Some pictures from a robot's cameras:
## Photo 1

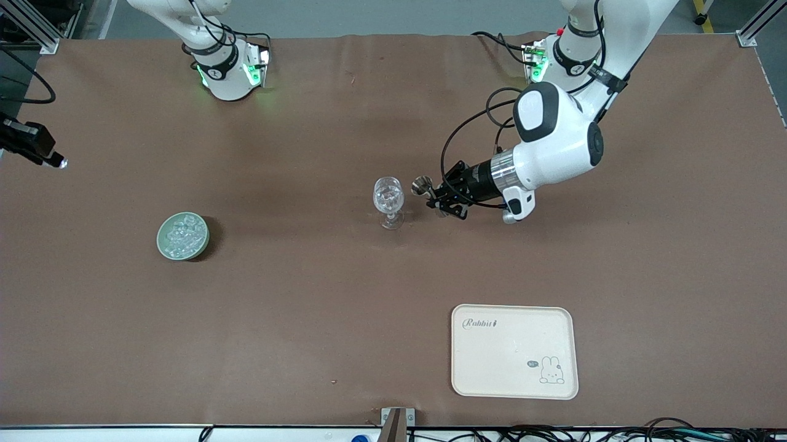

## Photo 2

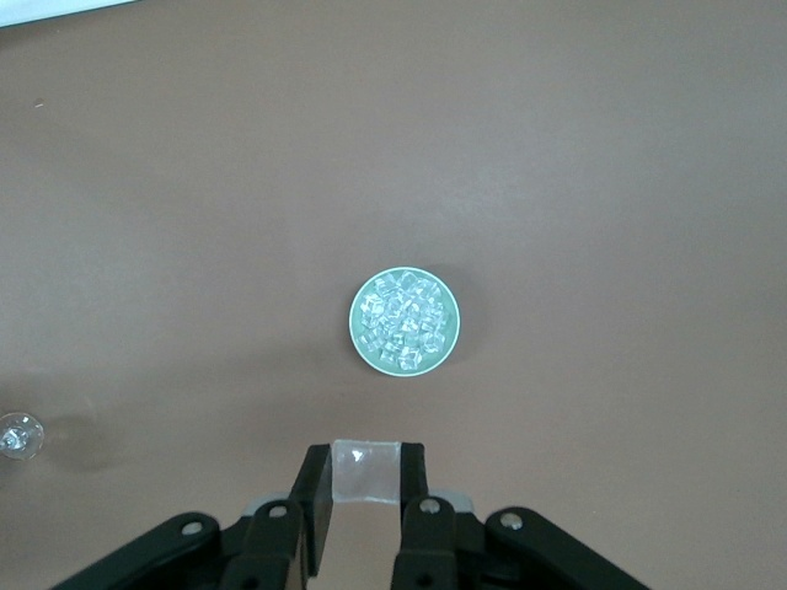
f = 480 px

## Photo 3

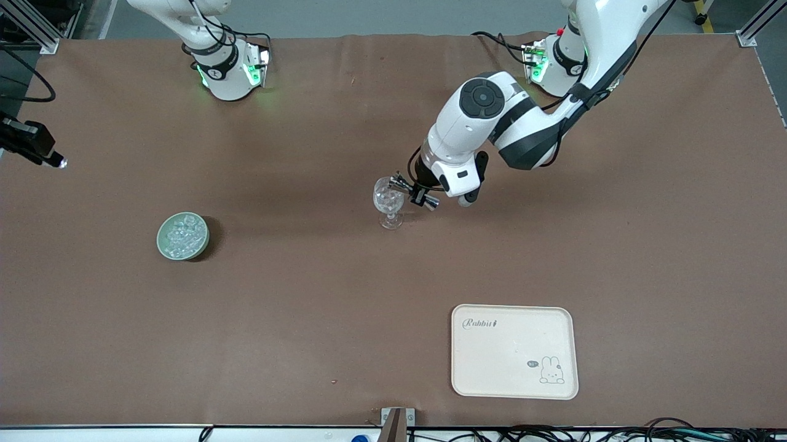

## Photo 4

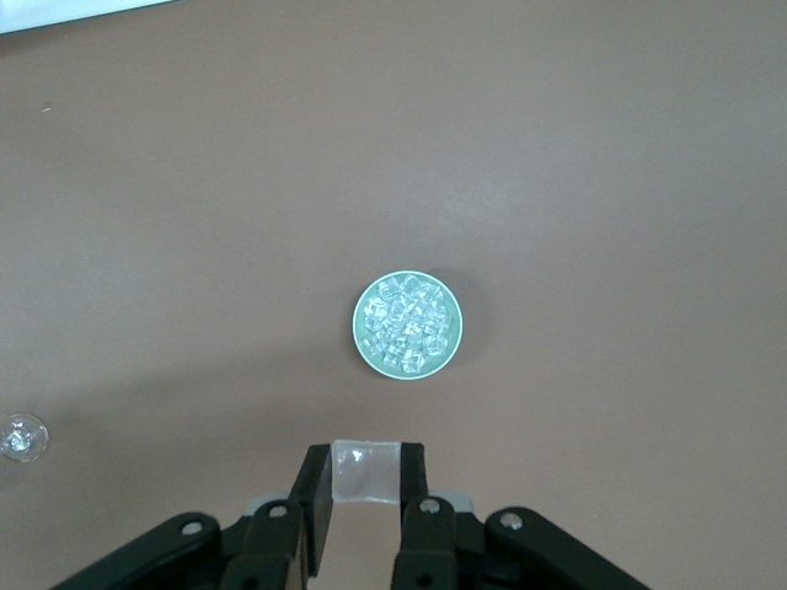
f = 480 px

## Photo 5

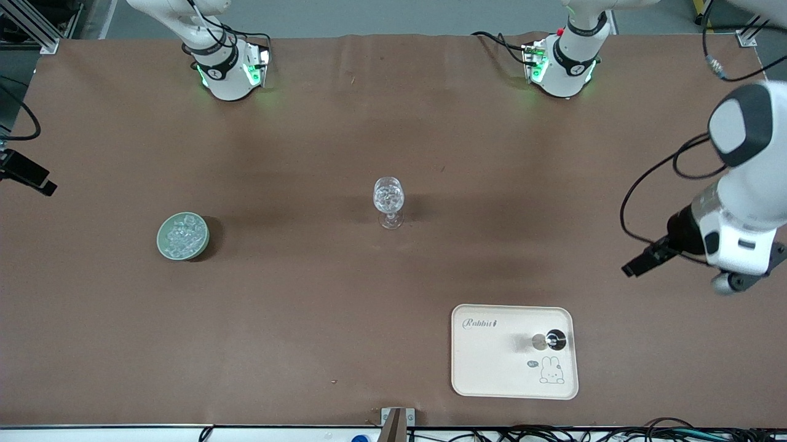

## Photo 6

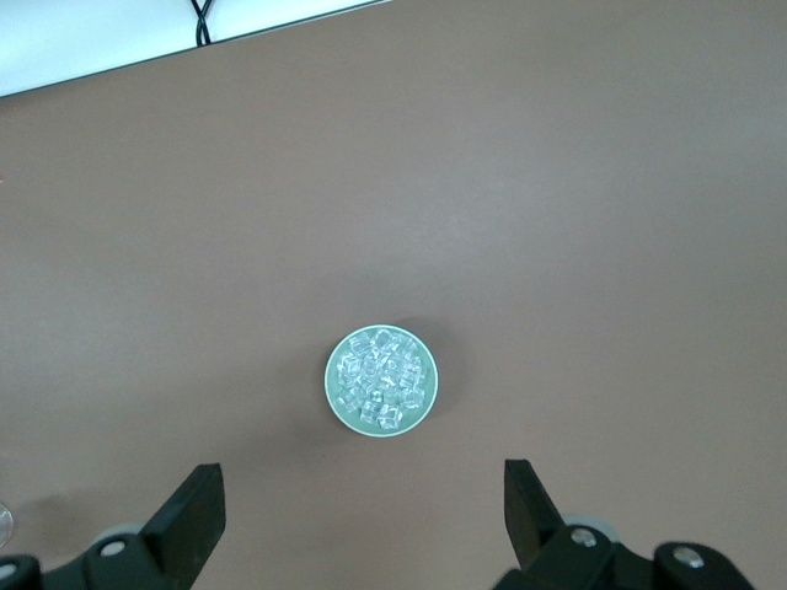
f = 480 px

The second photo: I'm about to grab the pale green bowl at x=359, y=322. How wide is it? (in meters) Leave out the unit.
0.136
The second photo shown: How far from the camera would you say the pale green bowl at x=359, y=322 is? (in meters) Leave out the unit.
0.595
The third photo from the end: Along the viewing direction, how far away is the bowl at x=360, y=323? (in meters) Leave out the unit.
0.596
